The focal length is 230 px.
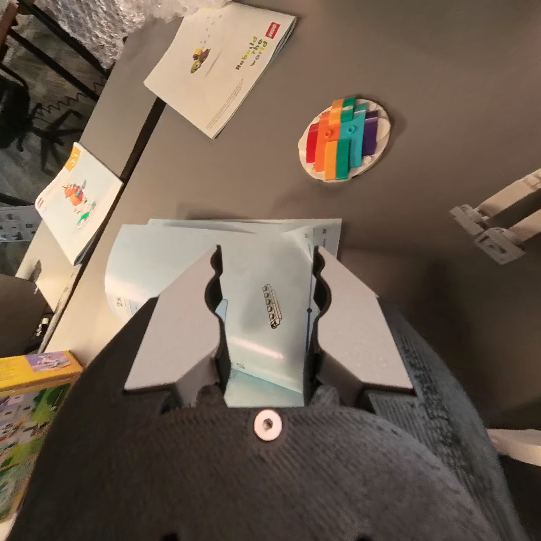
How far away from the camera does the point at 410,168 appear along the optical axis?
0.148m

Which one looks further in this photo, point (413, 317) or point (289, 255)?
point (289, 255)

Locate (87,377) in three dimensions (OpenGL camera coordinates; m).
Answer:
(-0.051, -0.030, -0.063)

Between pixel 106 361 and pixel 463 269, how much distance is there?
0.170 metres

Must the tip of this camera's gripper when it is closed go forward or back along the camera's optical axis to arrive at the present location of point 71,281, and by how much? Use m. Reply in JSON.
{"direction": "forward", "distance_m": 0.149}

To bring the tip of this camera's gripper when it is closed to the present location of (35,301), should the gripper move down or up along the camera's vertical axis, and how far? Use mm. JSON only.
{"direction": "down", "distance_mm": 61}

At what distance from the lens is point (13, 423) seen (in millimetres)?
220

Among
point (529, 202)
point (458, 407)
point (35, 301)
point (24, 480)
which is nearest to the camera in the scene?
point (458, 407)

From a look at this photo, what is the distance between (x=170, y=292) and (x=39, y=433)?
0.306 metres

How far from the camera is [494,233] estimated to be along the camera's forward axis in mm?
102

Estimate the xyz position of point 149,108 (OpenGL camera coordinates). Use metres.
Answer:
(-0.155, 0.207, -0.291)

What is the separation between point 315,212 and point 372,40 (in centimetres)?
14.0

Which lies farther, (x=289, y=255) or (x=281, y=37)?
(x=281, y=37)

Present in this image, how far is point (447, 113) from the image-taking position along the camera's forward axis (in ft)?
0.472

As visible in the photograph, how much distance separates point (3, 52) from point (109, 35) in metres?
2.240

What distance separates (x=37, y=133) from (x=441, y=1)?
2.862 m

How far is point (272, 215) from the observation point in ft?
0.614

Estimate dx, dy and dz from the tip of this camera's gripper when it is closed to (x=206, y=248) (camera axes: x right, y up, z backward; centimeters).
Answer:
(-5.5, 0.4, -4.2)

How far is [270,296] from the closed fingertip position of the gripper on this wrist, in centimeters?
3.4

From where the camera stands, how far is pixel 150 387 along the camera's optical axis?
6.1 cm

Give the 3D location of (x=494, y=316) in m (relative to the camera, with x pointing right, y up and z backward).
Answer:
(0.117, -0.024, -0.118)

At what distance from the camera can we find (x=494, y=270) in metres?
0.121

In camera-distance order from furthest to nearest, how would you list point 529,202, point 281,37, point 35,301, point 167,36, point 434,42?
point 35,301, point 167,36, point 281,37, point 434,42, point 529,202

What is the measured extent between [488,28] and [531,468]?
9.65 inches

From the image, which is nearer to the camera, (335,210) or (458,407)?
(458,407)

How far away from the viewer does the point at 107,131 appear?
328 millimetres

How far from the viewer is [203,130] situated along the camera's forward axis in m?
0.237
